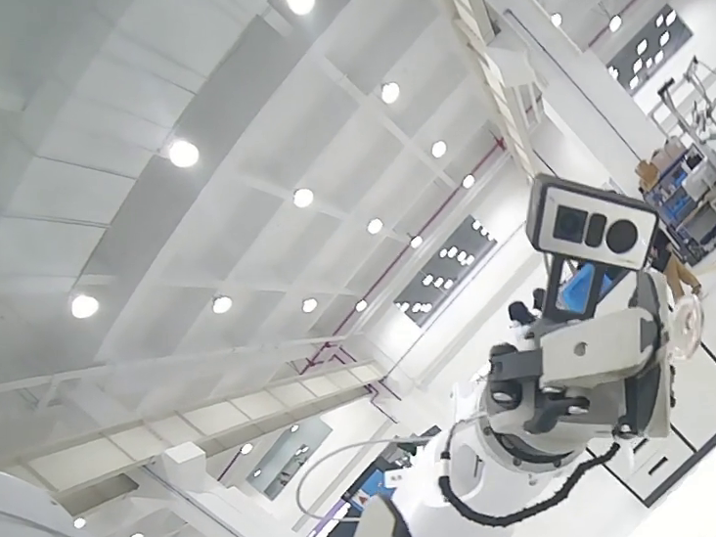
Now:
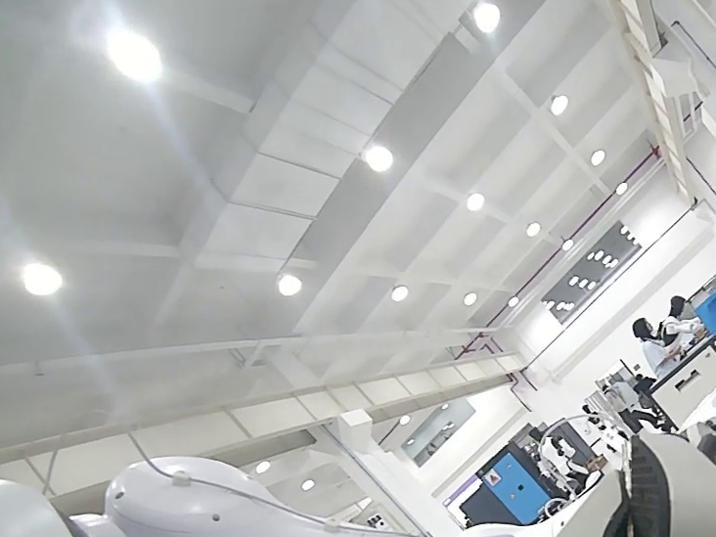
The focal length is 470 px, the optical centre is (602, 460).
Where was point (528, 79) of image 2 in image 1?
[353, 66]
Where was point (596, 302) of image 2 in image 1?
[455, 301]
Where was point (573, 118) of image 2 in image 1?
[407, 108]
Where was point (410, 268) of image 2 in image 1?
[231, 275]
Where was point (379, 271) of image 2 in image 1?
[193, 281]
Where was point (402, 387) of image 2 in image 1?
[238, 412]
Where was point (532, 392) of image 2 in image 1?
[396, 403]
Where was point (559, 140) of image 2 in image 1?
[395, 130]
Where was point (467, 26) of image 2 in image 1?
[277, 9]
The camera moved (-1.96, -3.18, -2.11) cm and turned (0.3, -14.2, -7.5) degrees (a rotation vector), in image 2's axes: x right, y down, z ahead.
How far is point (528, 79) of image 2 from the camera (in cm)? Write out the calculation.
Match in image 1: (353, 66)
Lens distortion: too large to triangulate
Depth ≈ 396.4 cm
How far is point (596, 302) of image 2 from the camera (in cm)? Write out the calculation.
Match in image 1: (455, 301)
Lens distortion: small
Corrected for the turn = (455, 301) rotated by (-0.3, 14.2, 7.5) degrees = (596, 300)
Disparity in y = 300 - 302 = -2 px, too small to triangulate
Depth ≈ 589.6 cm
